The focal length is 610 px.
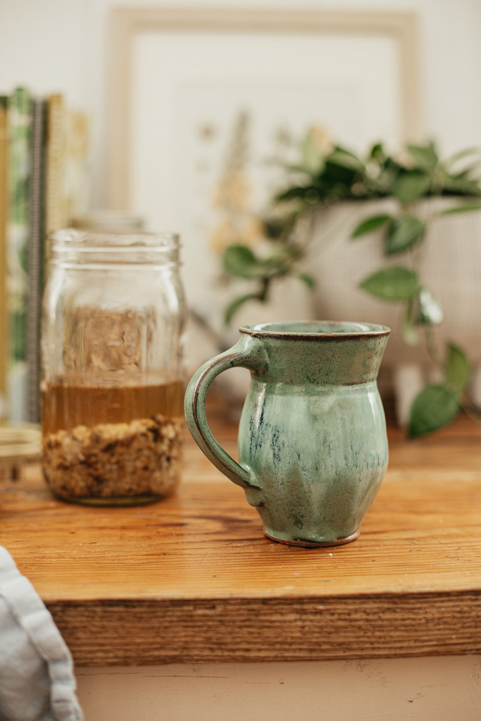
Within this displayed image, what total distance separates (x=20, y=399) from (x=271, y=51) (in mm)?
608

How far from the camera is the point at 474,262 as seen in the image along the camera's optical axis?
70 cm

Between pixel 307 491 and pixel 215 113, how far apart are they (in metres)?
0.66

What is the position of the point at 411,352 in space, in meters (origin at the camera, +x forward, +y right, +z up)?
(0.74, 0.21, 0.01)

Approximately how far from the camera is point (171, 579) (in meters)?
0.37

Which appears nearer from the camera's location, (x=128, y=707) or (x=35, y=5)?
(x=128, y=707)

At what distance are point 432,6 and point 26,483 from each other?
90 cm

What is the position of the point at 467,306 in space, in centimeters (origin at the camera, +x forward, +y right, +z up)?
(71, 26, 6)

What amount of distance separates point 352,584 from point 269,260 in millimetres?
479

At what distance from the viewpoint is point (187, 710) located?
36 cm

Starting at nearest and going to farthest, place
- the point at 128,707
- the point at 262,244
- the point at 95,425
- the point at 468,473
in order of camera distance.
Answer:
1. the point at 128,707
2. the point at 95,425
3. the point at 468,473
4. the point at 262,244

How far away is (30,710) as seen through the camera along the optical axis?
1.09ft

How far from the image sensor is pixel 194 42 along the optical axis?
88 centimetres

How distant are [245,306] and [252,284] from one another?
1.8 inches

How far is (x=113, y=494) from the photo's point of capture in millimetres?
503

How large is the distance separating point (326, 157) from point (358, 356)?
38 cm

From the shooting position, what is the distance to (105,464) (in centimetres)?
50

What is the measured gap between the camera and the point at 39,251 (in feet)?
2.32

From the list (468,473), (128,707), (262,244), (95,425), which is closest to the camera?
(128,707)

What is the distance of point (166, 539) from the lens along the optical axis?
435 mm

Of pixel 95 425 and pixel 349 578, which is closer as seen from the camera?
pixel 349 578

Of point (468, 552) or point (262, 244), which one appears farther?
point (262, 244)

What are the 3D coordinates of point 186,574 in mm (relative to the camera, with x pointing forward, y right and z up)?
(375, -33, -131)
